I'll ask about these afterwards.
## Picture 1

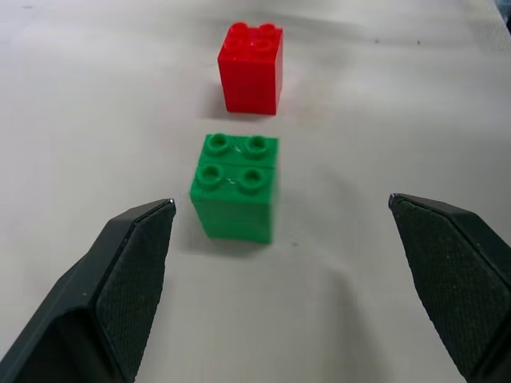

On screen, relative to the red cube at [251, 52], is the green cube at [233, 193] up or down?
down
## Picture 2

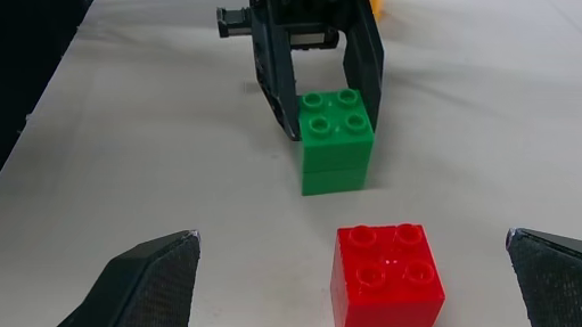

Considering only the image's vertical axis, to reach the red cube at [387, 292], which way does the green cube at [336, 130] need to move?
down
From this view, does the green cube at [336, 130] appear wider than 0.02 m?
yes
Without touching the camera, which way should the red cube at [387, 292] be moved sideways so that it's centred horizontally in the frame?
left
